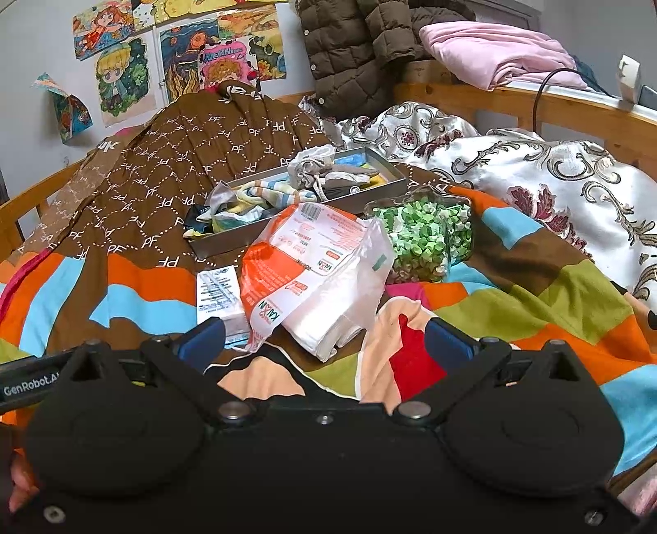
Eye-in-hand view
- depth at the spot at pixel (x=157, y=242): 0.545 m
- depth at the spot at pixel (x=132, y=486): 0.033 m
- depth at the spot at pixel (x=177, y=91): 1.071 m
- depth at the spot at pixel (x=89, y=302): 0.376 m
